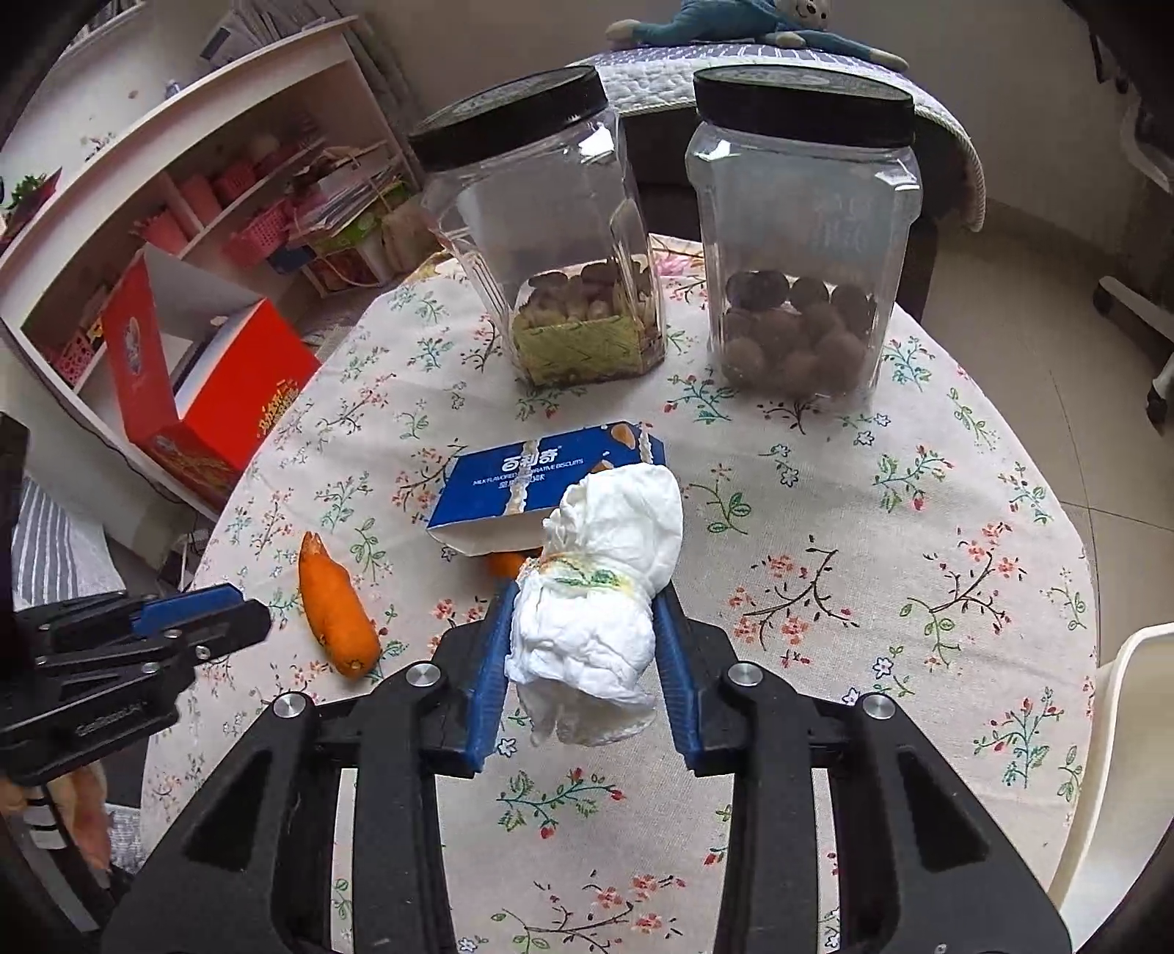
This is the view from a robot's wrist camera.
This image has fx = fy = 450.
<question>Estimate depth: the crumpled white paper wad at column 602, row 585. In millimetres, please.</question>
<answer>Roughly 98 millimetres.</answer>
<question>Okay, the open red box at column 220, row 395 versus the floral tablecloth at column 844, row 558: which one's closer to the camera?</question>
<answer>The floral tablecloth.</answer>
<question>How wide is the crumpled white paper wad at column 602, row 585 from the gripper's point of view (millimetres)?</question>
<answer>Roughly 31 millimetres.</answer>
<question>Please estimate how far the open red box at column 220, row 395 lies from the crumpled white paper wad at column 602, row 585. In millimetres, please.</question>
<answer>Roughly 671 millimetres.</answer>
